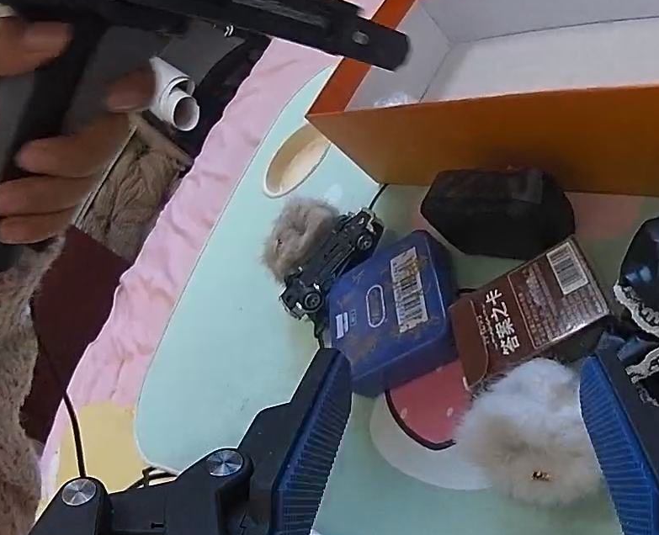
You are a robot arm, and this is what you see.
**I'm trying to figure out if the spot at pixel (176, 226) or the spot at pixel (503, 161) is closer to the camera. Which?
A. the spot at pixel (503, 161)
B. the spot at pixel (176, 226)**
A

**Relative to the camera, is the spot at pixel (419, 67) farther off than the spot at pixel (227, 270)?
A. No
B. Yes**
A

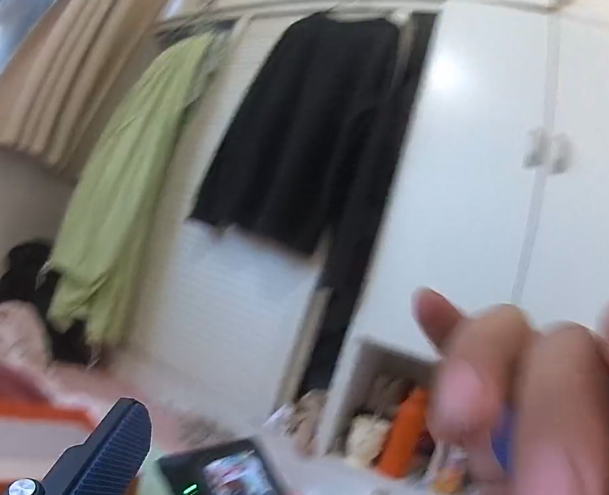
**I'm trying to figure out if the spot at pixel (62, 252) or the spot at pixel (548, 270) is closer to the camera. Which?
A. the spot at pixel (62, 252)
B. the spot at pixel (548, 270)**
B

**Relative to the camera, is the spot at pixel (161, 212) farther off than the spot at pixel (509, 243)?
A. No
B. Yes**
B

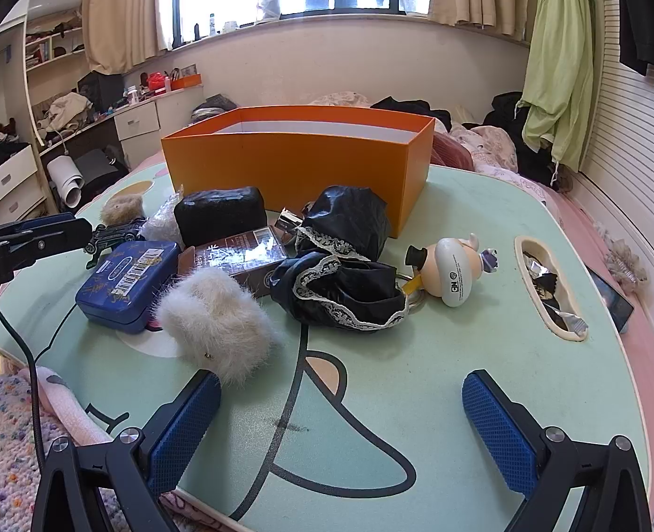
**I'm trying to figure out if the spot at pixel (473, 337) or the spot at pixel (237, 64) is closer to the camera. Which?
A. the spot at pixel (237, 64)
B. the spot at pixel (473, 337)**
B

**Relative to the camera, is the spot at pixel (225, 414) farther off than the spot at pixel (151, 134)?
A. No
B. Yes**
A

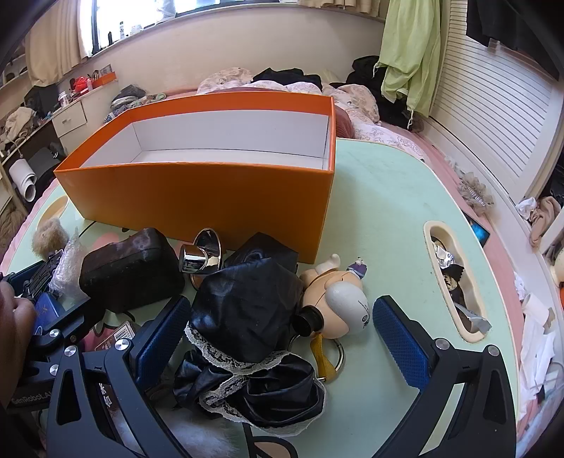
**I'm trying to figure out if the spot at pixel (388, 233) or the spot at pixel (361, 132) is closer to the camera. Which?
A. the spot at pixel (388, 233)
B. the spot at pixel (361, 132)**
A

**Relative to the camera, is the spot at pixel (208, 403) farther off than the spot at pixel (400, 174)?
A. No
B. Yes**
A

